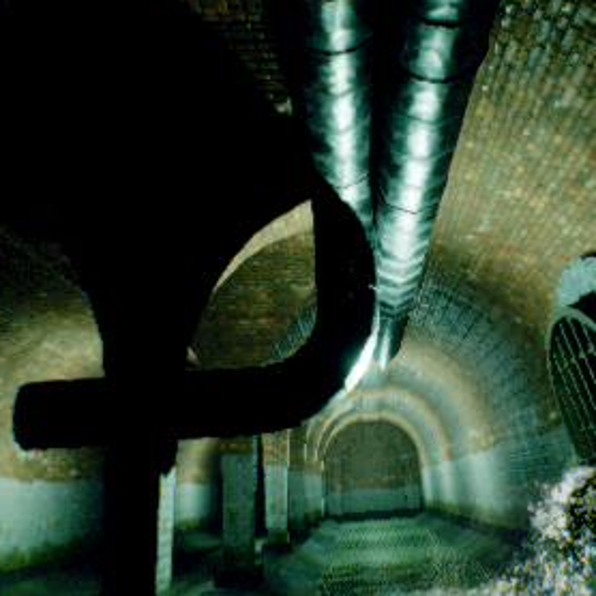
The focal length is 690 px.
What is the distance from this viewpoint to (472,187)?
24.2 feet

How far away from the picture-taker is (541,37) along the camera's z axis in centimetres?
475

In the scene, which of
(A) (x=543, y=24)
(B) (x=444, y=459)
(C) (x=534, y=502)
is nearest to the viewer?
(A) (x=543, y=24)

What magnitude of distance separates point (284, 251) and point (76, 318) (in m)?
4.51

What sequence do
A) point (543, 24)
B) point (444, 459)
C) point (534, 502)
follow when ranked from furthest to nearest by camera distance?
point (444, 459) → point (534, 502) → point (543, 24)

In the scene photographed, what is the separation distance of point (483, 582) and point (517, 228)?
20.1 ft

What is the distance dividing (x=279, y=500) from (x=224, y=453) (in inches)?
201

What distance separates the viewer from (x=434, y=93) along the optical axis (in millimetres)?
3943

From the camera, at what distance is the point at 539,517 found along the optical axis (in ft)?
37.1

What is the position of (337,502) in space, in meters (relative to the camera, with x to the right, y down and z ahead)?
(2.12, 9.88, 34.32)

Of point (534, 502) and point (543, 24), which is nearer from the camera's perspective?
point (543, 24)

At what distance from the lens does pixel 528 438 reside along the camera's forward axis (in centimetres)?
1153

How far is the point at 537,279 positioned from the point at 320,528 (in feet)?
58.5

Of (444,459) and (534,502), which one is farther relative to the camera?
(444,459)

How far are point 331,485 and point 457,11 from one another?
1300 inches

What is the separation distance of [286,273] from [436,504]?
19.9m

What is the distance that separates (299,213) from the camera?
750cm

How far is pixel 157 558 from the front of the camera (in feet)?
19.0

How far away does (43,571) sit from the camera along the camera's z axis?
50.1ft

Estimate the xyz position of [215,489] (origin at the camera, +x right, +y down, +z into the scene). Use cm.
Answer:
(-357, 865, 3292)

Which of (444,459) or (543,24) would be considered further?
(444,459)

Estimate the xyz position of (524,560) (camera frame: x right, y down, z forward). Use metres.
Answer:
(3.71, 4.23, 11.04)

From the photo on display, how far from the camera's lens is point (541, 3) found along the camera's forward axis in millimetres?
4426
